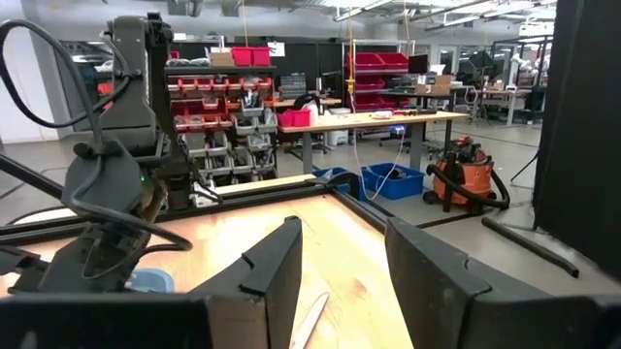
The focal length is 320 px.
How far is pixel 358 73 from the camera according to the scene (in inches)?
185.42

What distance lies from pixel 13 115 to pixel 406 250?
6724 mm

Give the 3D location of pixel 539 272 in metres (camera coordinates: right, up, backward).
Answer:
(1.327, -0.564, -1.804)

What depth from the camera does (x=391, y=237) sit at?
3.85 inches

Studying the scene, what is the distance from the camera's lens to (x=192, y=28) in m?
4.890

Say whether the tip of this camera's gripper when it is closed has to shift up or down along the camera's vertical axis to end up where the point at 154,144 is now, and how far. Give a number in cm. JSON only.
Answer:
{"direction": "up", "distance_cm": 5.5}

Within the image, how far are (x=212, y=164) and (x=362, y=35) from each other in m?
4.217

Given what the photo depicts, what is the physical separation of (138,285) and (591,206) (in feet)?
7.921

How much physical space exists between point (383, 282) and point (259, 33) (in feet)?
17.272

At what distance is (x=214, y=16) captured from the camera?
16.158 feet

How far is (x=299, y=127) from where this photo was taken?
2379 mm

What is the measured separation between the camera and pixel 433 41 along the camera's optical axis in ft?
18.135

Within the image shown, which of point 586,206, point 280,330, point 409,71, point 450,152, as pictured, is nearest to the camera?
point 280,330

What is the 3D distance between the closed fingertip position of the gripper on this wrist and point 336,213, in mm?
599

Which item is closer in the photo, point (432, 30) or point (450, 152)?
point (450, 152)

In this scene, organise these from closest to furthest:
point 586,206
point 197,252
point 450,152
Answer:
1. point 197,252
2. point 586,206
3. point 450,152

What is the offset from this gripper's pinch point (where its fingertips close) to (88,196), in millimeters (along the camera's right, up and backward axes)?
(-204, 1, -161)

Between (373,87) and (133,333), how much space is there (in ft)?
16.399

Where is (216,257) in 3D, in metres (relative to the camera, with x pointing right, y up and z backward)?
(-0.166, -0.142, -0.545)

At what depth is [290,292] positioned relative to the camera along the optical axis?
0.265 feet

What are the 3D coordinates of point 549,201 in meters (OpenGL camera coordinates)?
(1.710, -0.180, -2.230)

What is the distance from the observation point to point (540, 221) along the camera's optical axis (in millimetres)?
2323

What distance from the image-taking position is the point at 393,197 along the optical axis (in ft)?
9.567

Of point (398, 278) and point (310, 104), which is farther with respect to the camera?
point (310, 104)

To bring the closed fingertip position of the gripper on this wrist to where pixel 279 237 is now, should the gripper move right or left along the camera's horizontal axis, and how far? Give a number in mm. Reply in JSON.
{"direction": "left", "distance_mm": 19}

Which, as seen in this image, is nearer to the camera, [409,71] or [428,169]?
[428,169]

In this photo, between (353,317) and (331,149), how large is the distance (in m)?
4.093
